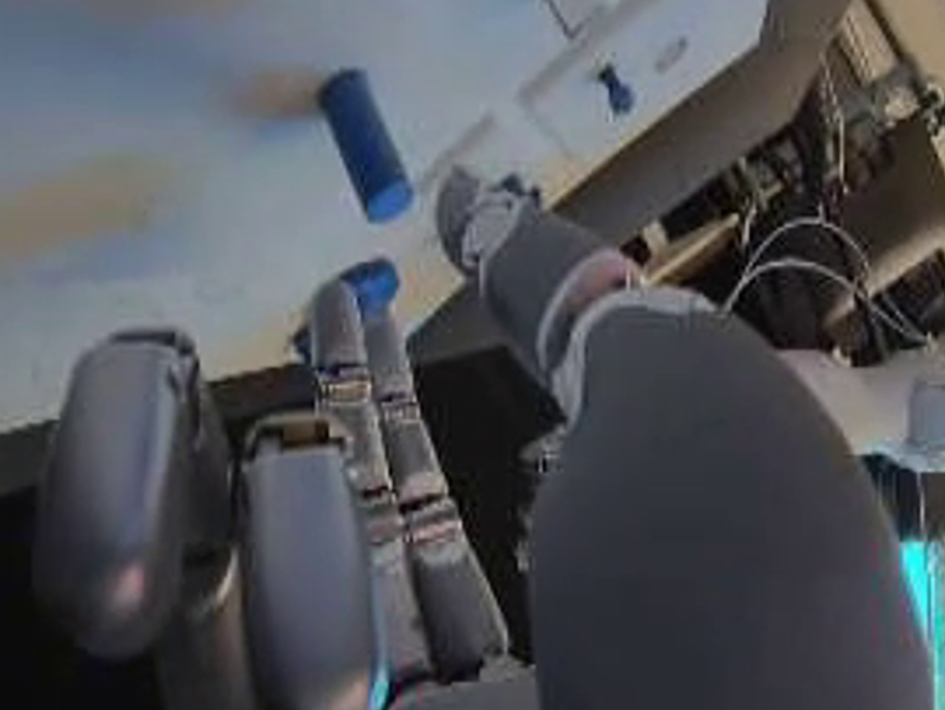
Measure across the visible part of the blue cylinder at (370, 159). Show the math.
Physical size ≈ 4.4 cm
Opposite edges: (336, 73), (394, 216)
Apparent size = √((394 - 336)² + (216 - 73)²) = 154 px
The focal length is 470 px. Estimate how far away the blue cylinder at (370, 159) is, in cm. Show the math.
Depth = focal length × physical size / apparent size = 470 × 4.4 / 154 = 13.4 cm
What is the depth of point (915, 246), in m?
1.158
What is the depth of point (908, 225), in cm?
115.7
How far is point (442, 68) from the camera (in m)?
0.164
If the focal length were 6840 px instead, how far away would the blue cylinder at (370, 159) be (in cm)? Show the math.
Depth = focal length × physical size / apparent size = 6840 × 4.4 / 154 = 195.4 cm
